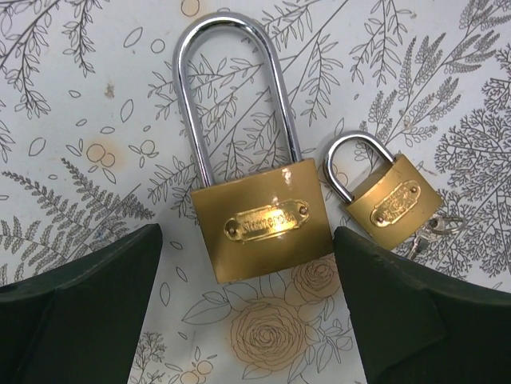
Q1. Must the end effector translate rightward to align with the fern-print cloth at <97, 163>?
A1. no

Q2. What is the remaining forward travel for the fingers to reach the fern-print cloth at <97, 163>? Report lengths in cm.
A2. Along where the gripper points, the separation between its tips and the fern-print cloth at <97, 163> is 2.2 centimeters.

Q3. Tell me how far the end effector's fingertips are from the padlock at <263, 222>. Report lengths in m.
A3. From the fingertips, the distance to the padlock at <263, 222> comes to 0.015 meters.

